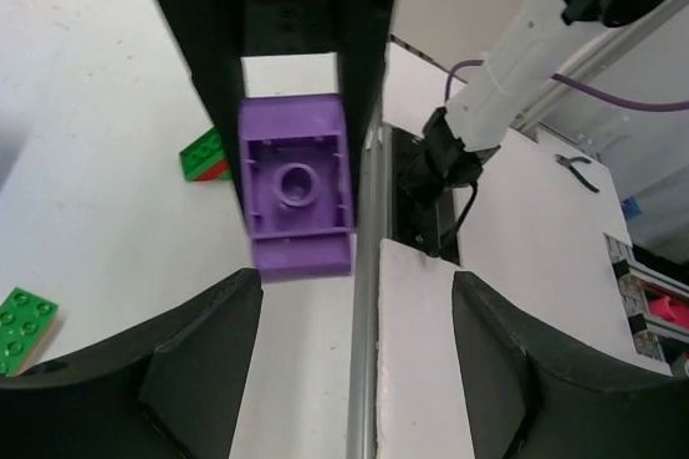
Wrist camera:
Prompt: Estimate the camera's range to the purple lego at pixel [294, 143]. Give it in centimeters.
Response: 15.5cm

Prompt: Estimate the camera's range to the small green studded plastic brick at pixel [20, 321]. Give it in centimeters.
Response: 34.4cm

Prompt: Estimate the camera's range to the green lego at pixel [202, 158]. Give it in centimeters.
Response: 49.6cm

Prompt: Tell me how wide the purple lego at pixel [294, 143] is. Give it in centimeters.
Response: 3.3cm

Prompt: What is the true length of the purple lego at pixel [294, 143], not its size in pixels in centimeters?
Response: 5.8cm

